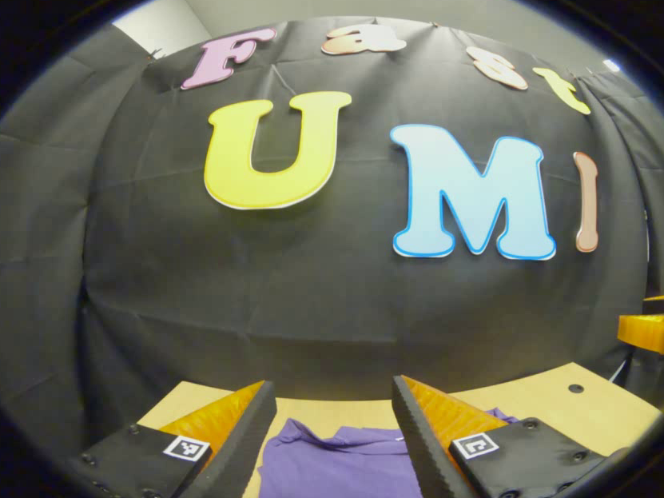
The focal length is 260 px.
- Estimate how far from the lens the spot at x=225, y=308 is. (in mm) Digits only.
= 510
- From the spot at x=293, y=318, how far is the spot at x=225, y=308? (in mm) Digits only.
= 156
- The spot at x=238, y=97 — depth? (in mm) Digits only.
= 536
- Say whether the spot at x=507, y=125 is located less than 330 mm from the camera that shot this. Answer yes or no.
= no
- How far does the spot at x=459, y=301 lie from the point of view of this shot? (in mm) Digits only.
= 469
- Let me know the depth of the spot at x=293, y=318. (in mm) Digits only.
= 496
